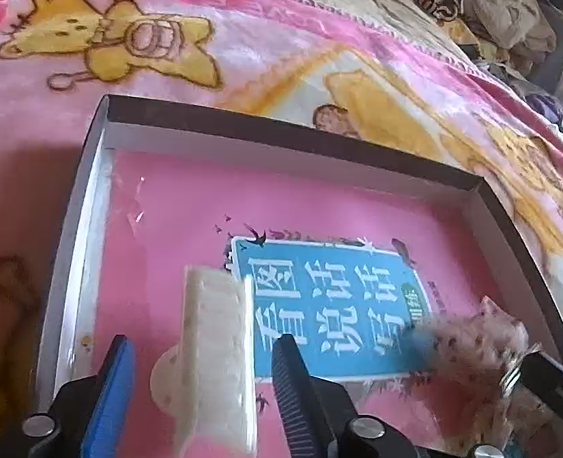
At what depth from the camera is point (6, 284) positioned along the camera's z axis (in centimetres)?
15.6

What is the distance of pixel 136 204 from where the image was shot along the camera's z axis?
0.220m

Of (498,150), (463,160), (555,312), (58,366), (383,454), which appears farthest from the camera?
(498,150)

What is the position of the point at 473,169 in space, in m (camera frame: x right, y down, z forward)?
(0.212, -0.065, 0.425)

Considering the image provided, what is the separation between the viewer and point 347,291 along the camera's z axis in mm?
229

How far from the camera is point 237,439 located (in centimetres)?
11.8

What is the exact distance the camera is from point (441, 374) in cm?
21.3

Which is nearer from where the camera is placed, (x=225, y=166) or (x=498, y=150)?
(x=225, y=166)

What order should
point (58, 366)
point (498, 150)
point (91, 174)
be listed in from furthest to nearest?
point (498, 150), point (91, 174), point (58, 366)

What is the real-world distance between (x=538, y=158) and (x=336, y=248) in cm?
51.6

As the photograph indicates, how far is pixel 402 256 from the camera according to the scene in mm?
272

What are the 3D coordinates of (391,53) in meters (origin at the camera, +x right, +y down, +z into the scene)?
(0.174, -0.261, 0.584)

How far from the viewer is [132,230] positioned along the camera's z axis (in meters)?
0.207

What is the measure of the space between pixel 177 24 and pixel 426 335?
14.73 inches

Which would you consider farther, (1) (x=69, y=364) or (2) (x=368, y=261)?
(2) (x=368, y=261)

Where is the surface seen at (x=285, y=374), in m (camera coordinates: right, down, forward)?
(0.002, 0.037, 0.104)

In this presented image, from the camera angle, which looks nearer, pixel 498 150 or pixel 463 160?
pixel 463 160

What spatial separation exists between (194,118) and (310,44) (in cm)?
30.2

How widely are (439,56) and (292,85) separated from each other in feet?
1.628

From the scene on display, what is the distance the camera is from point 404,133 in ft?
1.339

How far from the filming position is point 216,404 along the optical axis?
124 mm

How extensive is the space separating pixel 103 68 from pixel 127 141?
0.107 m

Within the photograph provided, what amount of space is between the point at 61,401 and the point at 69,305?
8.6 centimetres
